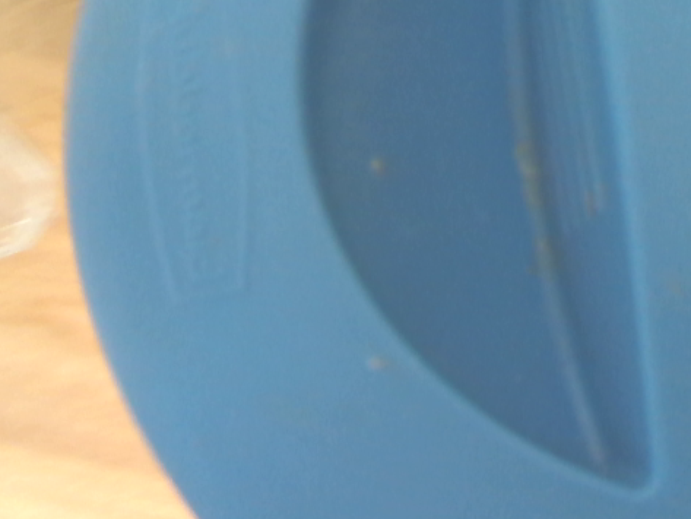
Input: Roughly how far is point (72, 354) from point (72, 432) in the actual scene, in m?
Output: 0.037 meters.
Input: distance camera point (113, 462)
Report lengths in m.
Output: 0.426 meters.
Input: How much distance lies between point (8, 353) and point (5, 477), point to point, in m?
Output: 0.058 meters.
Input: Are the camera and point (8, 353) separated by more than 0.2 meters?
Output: Yes.
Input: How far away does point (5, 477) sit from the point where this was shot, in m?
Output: 0.427 meters.
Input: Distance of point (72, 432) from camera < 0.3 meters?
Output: No.
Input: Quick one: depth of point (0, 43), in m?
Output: 0.477 meters.
